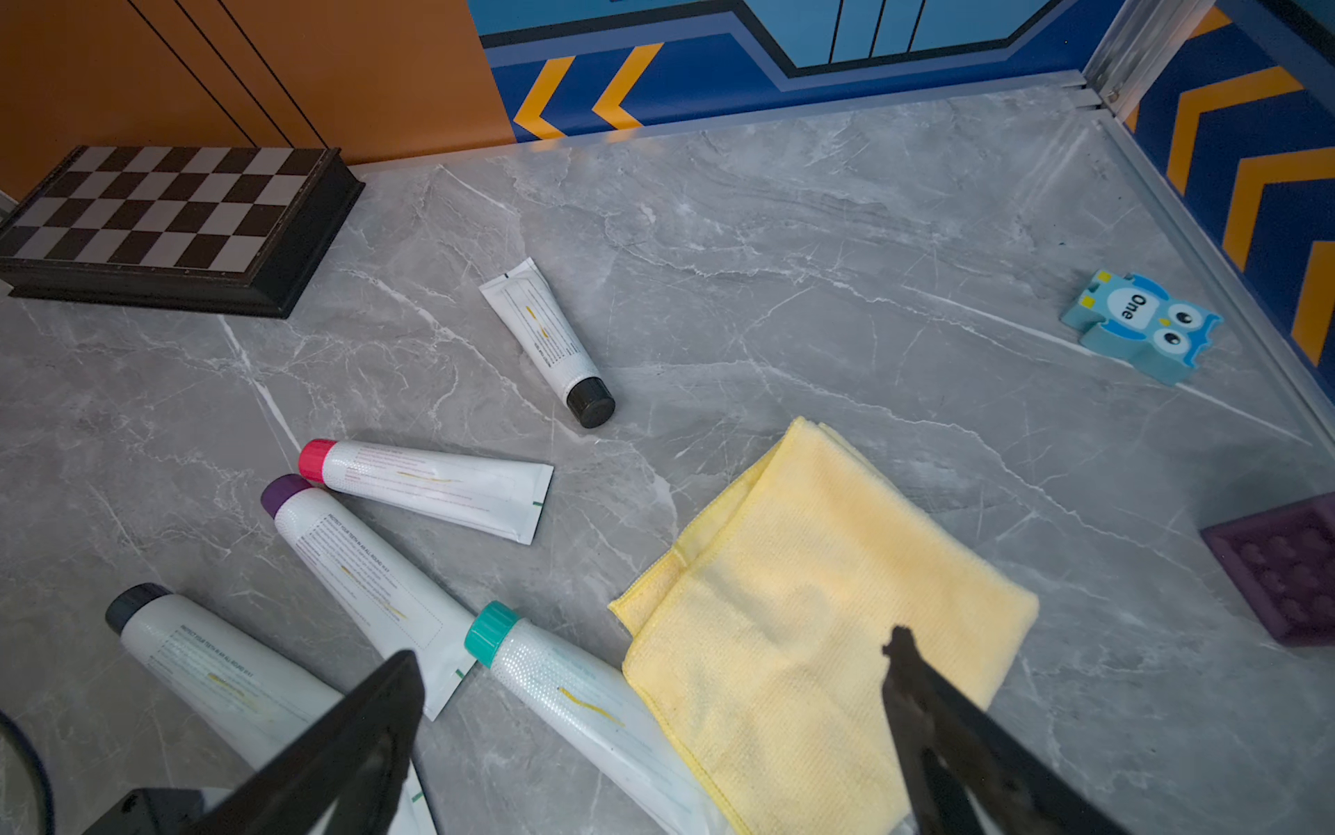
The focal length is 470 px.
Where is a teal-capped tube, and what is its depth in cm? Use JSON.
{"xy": [578, 694], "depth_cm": 23.5}
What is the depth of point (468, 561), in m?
0.296
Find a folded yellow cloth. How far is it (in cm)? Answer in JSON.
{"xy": [815, 600], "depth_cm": 25.4}
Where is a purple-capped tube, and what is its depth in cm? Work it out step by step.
Location: (362, 571)
Opposite edges: (295, 474), (460, 680)
Size in the image = sqrt((460 - 295)**2 + (680 - 474)**2) = 264 px
Physical size ~ 16.8 cm
Depth = focal length * physical size / size in the image = 470 * 16.8 / 264 = 29.9 cm
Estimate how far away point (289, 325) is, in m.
0.402
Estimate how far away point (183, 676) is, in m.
0.259
